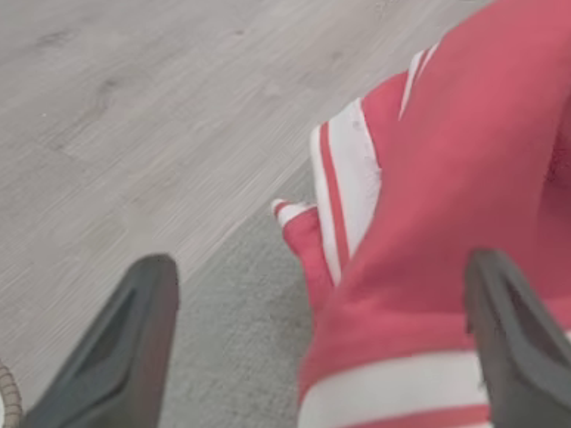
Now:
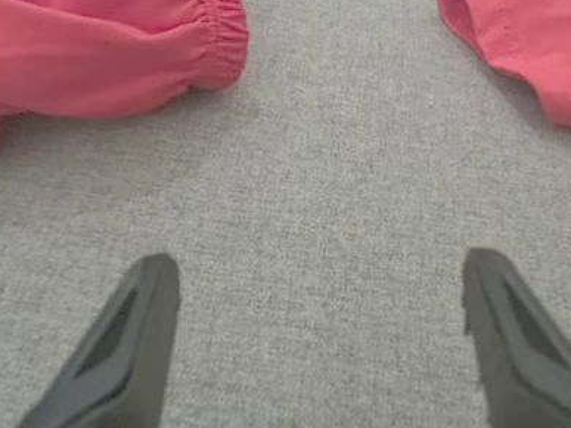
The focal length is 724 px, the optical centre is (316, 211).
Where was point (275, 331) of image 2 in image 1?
out of view
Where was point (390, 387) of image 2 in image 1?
out of view
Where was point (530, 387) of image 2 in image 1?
on the gripper
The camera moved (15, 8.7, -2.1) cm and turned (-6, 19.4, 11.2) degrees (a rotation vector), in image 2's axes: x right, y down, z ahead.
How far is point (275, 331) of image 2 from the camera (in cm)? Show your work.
Match in image 1: out of view, so can't triangulate
Depth by eye: about 17.6 cm
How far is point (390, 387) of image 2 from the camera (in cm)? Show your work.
Match in image 1: out of view, so can't triangulate
Depth by eye: about 16.9 cm
